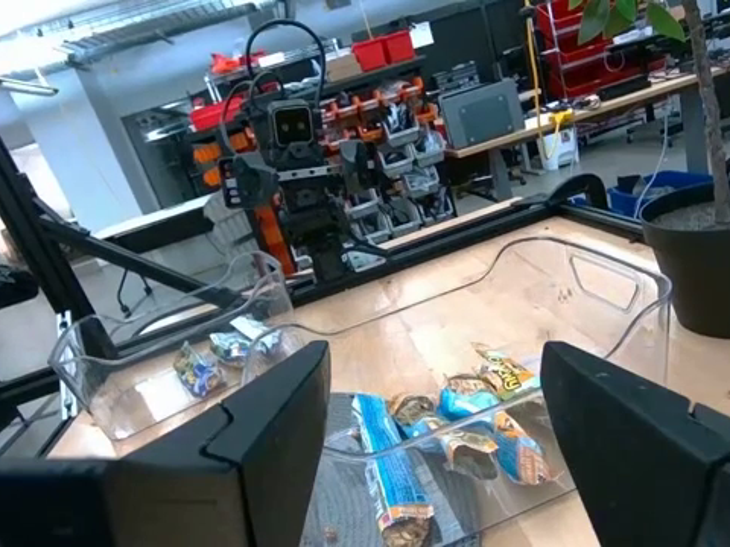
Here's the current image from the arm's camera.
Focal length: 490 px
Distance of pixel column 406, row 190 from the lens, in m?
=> 2.384 m from the camera.
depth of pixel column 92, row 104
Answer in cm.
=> About 481.4 cm from the camera.
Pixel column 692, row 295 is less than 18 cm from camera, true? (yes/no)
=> no
